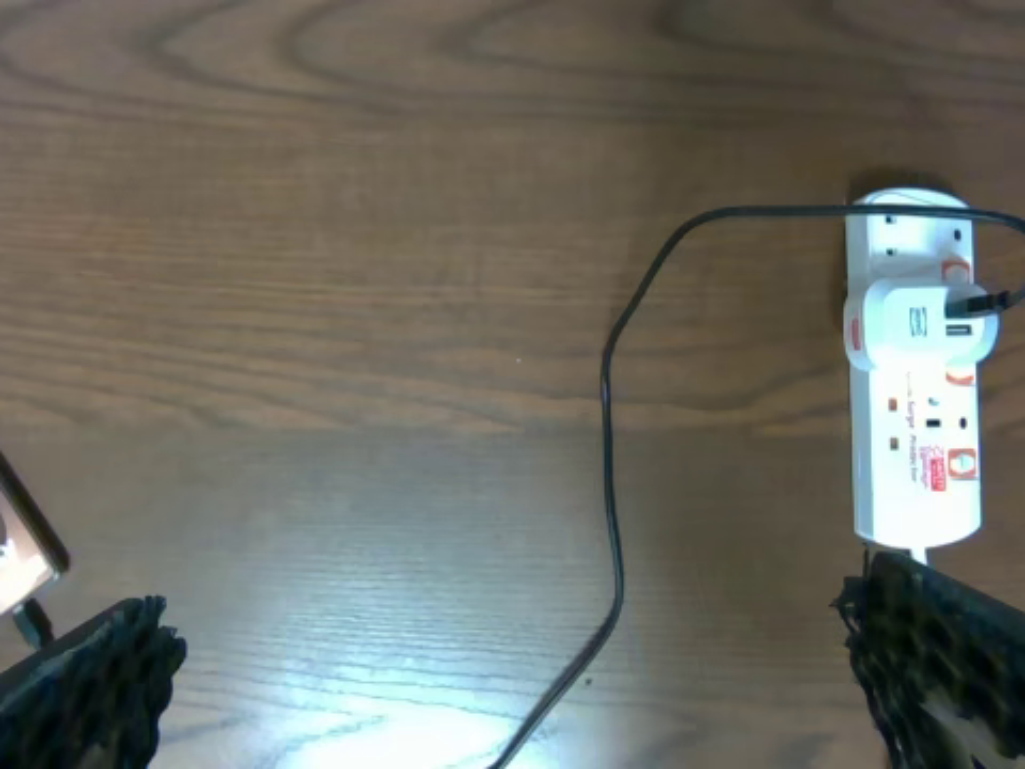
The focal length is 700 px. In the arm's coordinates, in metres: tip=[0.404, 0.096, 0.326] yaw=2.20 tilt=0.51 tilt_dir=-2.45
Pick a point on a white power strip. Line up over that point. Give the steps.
White power strip: at (915, 349)
Where the gripper would land: (507, 480)
Offset right in the image: about 0.216 m
Offset up in the image: about 0.073 m
Image right, in the arm's axes = (cos(yaw), sin(yaw)) = (cos(2.20), sin(2.20)) = (-0.589, 0.808)
Image up, in the arm's axes = (-sin(yaw), cos(yaw)) = (-0.808, -0.589)
Move = offset right * image right + offset up * image up = 0.216 * (-0.589, 0.808) + 0.073 * (-0.808, -0.589) = (-0.186, 0.132) m
Target = tip + move = (0.404, 0.096) + (-0.186, 0.132) = (0.218, 0.228) m
Length of the move = sqrt((-0.186)^2 + 0.132^2) = 0.228 m
Already lined up (within 0.02 m)? 0.228 >= 0.02, so no
